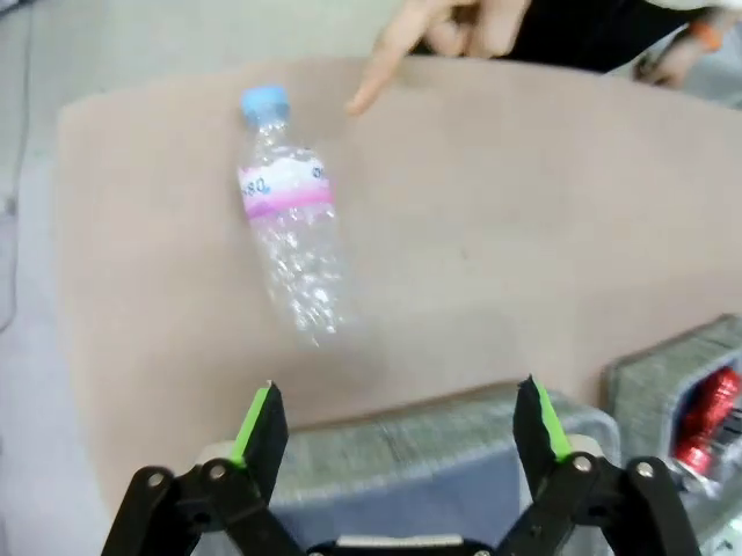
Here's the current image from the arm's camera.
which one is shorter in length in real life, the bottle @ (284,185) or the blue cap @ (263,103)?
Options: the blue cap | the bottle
the blue cap
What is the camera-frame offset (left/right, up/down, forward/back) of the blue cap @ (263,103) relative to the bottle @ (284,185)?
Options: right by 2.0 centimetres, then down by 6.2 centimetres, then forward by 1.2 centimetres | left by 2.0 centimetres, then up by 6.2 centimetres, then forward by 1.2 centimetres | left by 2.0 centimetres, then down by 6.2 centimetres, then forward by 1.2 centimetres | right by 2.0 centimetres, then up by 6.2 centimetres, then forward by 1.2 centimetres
left by 2.0 centimetres, then up by 6.2 centimetres, then forward by 1.2 centimetres
